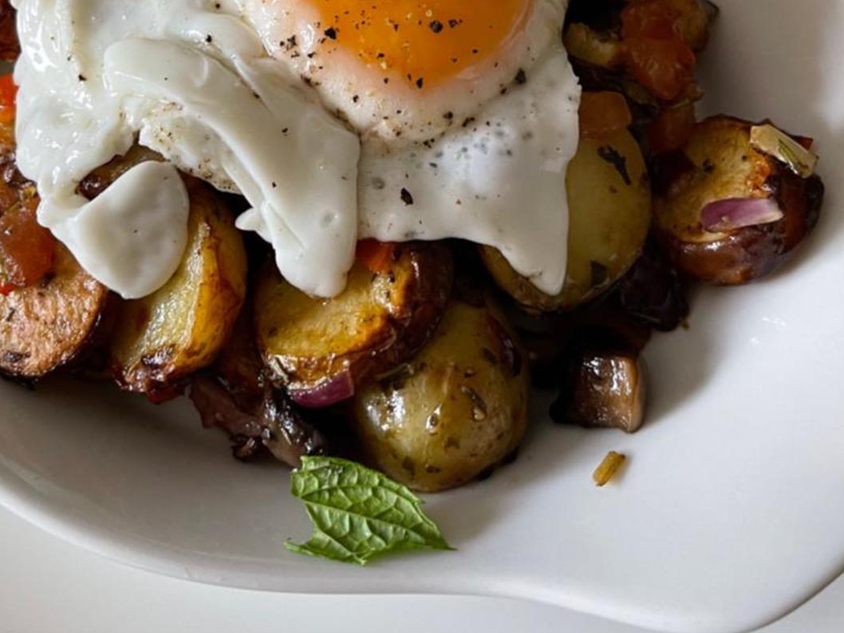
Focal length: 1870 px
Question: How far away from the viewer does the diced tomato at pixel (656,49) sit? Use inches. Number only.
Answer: 12.2

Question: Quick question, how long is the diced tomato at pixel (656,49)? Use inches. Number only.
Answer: 0.7

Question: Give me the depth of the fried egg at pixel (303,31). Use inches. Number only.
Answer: 12.3

